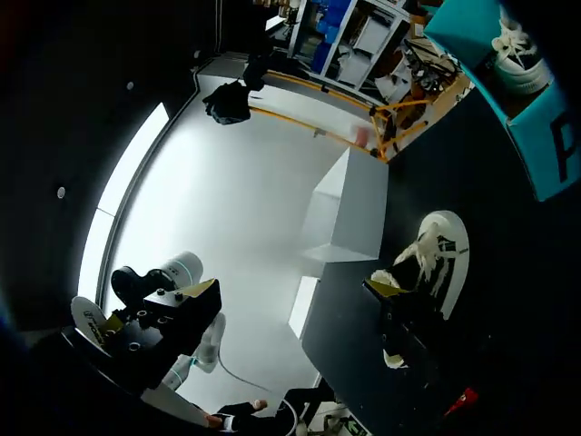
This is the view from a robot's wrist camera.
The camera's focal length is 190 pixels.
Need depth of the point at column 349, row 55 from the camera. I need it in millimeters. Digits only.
1379
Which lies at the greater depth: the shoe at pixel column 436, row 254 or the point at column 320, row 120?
point at column 320, row 120
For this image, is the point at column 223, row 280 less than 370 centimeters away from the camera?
yep
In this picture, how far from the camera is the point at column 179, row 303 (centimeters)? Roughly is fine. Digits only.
7
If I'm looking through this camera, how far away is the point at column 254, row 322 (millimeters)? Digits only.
1494
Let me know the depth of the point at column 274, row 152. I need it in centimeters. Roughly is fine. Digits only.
191
